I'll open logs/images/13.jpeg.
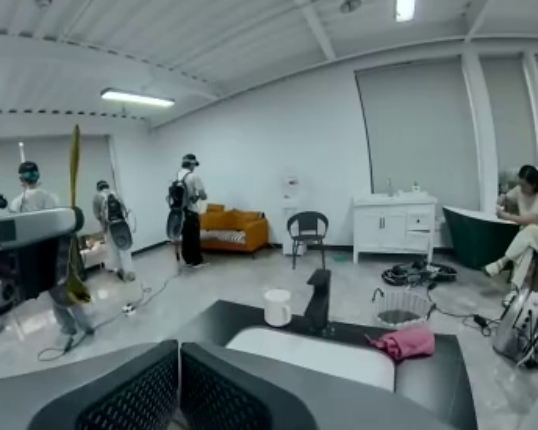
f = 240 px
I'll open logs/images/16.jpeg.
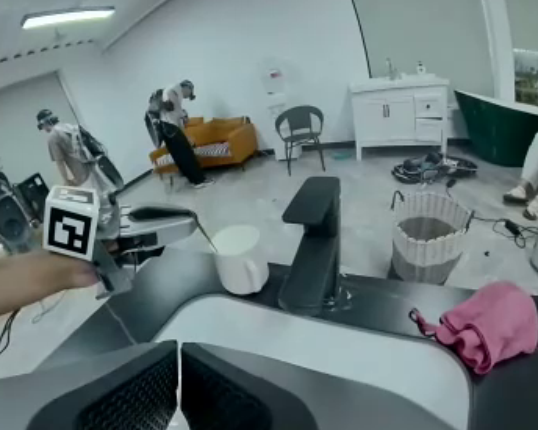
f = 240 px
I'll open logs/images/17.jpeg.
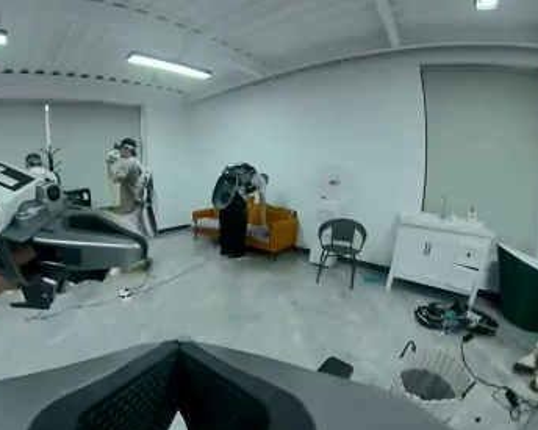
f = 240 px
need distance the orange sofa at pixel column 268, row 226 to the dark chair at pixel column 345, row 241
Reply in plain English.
Roughly 107 centimeters in a straight line.
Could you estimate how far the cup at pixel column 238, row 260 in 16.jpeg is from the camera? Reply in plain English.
It's roughly 35 centimeters from the lens.
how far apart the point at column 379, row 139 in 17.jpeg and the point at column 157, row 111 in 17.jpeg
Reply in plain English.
~360 centimeters
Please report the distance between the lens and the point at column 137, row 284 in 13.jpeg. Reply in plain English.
The camera is 274 centimeters from the point at column 137, row 284 in 13.jpeg.
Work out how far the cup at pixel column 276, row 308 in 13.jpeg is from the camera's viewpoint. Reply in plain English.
Depth: 69 centimeters.
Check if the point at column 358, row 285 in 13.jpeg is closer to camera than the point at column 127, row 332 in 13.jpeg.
no
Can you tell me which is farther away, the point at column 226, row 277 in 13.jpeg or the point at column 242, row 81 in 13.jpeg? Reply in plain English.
The point at column 242, row 81 in 13.jpeg.
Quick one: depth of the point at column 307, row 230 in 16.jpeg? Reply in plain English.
Looks like 29 centimeters.
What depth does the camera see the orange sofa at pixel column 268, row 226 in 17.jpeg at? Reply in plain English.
Somewhere near 351 centimeters.
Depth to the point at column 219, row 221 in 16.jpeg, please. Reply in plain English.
Roughly 220 centimeters from the viewpoint.
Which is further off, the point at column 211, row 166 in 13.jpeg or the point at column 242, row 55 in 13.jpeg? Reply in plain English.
The point at column 211, row 166 in 13.jpeg is further away.
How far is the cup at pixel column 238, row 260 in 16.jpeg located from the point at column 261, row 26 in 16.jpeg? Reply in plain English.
335 centimeters or so.
